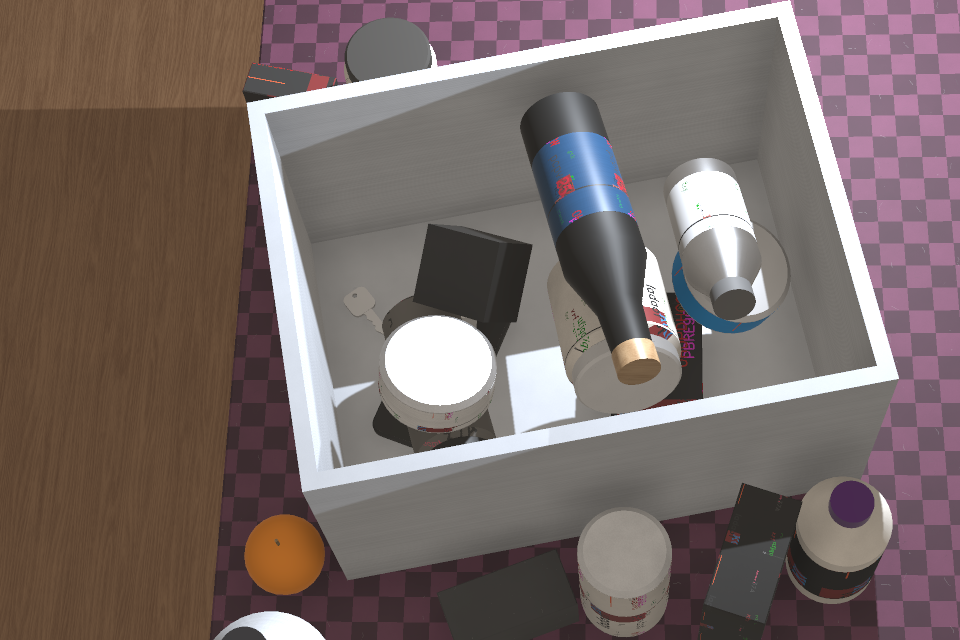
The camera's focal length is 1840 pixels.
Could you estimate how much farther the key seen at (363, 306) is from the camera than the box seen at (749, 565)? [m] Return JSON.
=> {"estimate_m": 0.27}
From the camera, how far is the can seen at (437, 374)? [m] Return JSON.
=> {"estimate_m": 1.31}
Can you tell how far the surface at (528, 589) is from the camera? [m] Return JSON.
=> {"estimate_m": 1.35}
